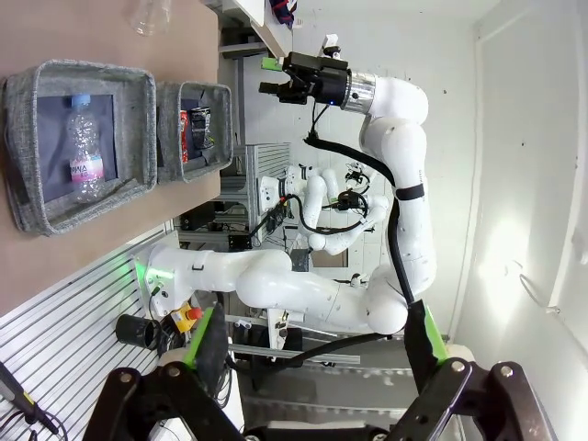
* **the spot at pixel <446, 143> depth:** 11 ft
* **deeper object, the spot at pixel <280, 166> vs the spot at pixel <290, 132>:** the spot at pixel <290, 132>
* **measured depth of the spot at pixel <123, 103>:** 2 ft
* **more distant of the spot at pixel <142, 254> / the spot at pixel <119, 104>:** the spot at pixel <142, 254>
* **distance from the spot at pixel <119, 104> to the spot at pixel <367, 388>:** 12 ft
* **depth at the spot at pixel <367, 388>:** 11 ft
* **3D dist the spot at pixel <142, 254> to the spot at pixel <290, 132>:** 10 ft
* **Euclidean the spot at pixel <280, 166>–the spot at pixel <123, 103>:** 7 ft
